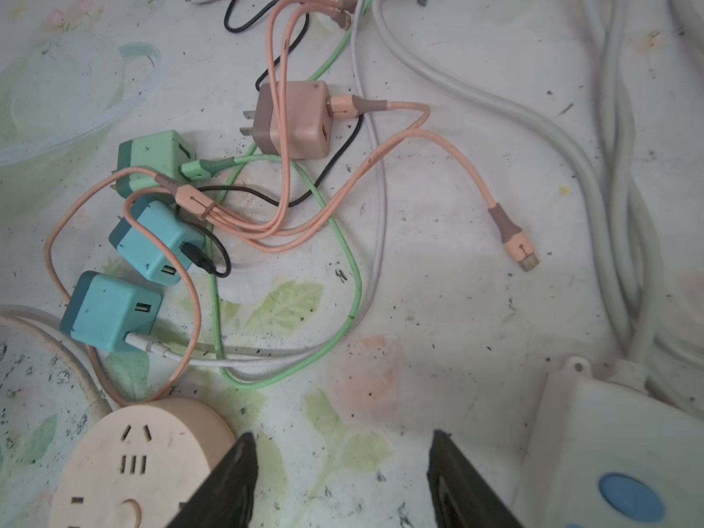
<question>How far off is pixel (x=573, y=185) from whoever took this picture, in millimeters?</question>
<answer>approx. 173mm</answer>
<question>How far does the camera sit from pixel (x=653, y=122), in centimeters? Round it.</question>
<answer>approx. 17cm</answer>
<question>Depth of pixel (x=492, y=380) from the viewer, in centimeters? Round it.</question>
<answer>approx. 15cm</answer>
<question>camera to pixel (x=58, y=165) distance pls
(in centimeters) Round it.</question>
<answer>approx. 26cm</answer>
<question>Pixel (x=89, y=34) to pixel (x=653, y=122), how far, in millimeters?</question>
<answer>approx. 468mm</answer>
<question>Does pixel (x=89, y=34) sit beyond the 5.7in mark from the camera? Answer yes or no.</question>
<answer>yes</answer>
